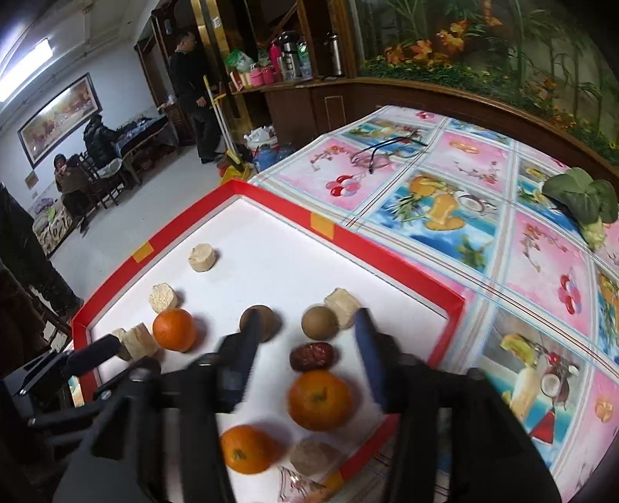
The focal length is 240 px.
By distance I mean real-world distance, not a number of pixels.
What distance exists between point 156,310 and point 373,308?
0.169 metres

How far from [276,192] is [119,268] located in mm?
198

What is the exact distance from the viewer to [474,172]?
0.253 meters

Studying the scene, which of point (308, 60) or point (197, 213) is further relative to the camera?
point (308, 60)

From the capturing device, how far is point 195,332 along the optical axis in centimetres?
15.0

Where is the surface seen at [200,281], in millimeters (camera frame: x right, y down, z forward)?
(-93, 23, 195)

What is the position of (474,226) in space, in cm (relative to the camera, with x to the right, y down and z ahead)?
(16.6, -2.8, 19.2)

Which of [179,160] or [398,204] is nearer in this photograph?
[398,204]

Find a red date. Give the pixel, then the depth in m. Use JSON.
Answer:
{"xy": [313, 356], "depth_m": 0.127}

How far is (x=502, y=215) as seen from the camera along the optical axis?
19.3 cm

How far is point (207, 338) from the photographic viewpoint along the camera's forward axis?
157 millimetres

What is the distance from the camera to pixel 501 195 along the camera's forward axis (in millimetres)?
214

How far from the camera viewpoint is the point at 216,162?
2.353 m

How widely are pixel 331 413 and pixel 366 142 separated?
351 mm

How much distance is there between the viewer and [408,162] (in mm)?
283

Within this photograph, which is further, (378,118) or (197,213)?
(378,118)

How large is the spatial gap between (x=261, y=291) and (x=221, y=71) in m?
2.075

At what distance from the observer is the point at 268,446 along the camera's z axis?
0.093 meters
